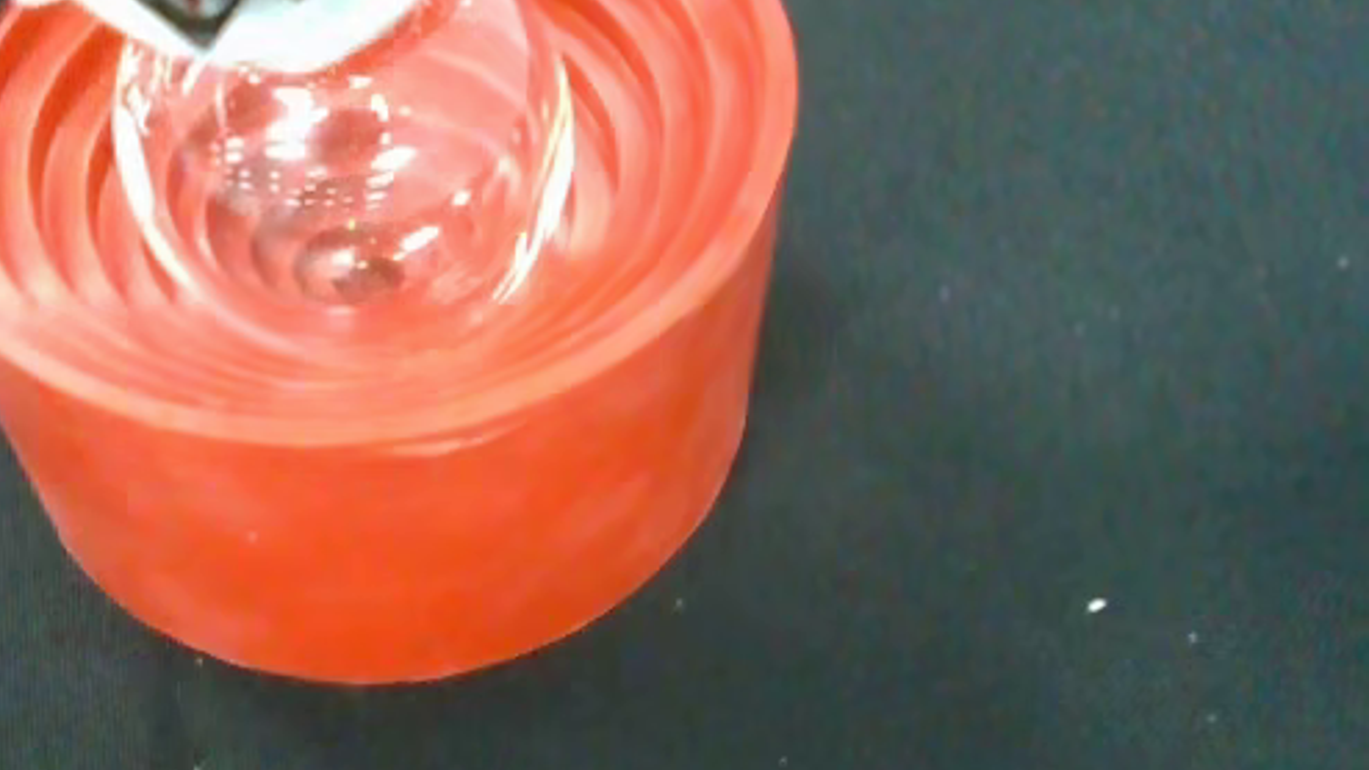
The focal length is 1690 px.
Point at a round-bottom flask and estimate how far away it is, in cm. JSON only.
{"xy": [361, 206], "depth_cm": 17.7}
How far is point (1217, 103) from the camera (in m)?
0.239
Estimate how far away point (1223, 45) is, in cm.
24.5
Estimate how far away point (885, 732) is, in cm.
19.1
